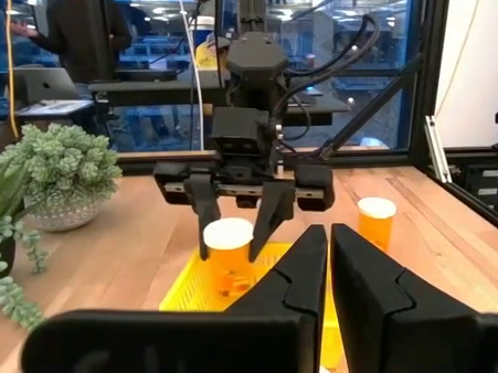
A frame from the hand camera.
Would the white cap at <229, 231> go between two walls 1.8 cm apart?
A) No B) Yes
A
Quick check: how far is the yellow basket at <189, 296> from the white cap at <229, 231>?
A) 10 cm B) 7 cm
B
